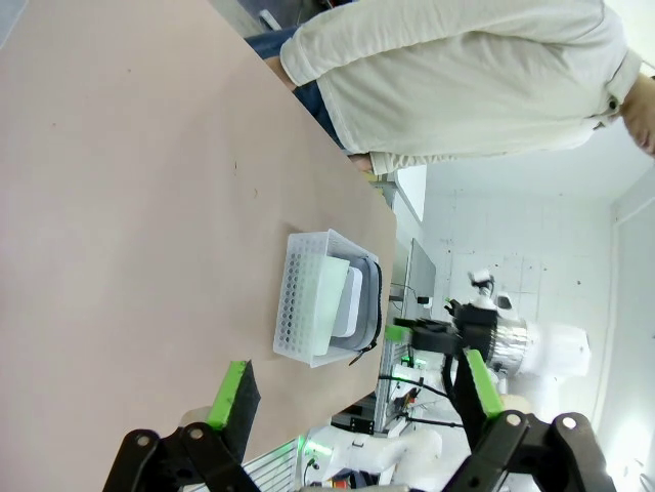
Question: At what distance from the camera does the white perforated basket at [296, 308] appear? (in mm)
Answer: Approximately 571 mm.

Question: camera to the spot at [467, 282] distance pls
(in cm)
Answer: Approximately 358.9 cm.

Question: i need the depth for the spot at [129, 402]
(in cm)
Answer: Approximately 31.8 cm.

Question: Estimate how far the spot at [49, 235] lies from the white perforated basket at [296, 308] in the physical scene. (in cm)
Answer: Approximately 38.7 cm.

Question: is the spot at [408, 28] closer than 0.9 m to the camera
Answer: Yes.

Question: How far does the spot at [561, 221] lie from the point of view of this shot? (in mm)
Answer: Approximately 3258 mm.

